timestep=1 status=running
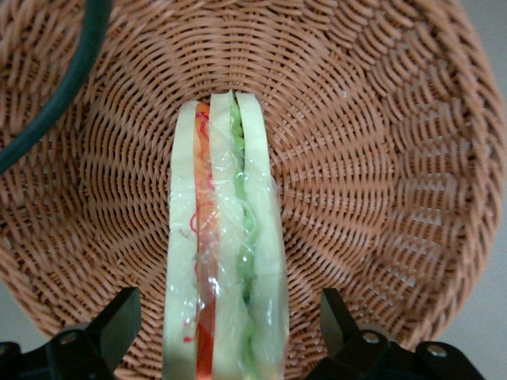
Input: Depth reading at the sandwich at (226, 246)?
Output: About 0.127 meters.
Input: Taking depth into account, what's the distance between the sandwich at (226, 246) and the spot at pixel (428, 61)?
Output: I get 0.136 meters.
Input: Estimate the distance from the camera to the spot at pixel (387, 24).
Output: Estimated at 0.156 meters.
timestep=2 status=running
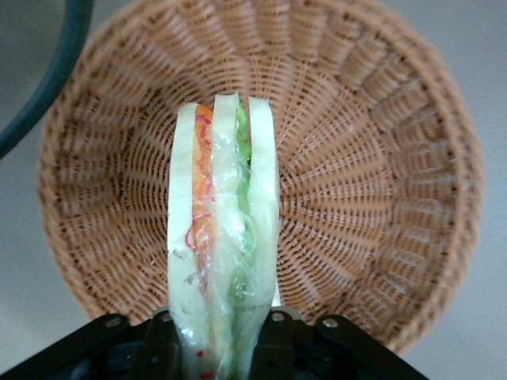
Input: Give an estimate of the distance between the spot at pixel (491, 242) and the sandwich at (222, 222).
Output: It comes to 0.246 meters.
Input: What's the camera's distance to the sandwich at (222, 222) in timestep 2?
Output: About 0.111 meters.
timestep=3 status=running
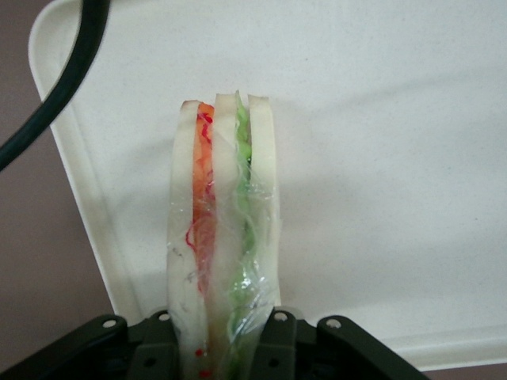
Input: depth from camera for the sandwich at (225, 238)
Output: It's roughly 0.111 meters from the lens.
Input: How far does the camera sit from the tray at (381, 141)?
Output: 0.181 meters.
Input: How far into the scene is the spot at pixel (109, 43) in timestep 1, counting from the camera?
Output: I'd say 0.185 meters.
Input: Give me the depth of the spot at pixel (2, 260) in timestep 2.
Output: About 0.291 meters.
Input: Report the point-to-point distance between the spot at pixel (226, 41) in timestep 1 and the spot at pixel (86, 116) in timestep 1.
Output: approx 0.105 meters
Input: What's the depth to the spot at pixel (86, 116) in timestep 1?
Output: Maybe 0.205 meters.
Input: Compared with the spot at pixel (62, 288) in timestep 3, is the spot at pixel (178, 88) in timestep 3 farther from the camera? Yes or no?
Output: No.
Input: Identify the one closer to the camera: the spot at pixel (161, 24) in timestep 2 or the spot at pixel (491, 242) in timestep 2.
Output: The spot at pixel (161, 24) in timestep 2 is closer.
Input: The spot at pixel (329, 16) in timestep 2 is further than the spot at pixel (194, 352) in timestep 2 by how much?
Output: It's 0.074 meters farther away.
